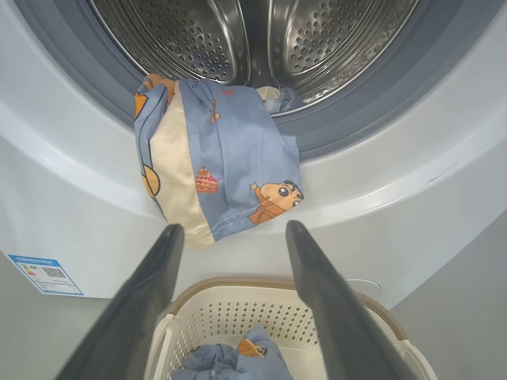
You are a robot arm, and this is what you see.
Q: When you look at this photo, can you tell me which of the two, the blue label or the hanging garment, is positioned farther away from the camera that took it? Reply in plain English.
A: The blue label, I'd say.
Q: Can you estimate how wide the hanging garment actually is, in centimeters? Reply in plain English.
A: It measures about 13.0 centimeters.
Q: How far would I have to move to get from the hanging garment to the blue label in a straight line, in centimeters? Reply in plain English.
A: Close to 30.4 centimeters.
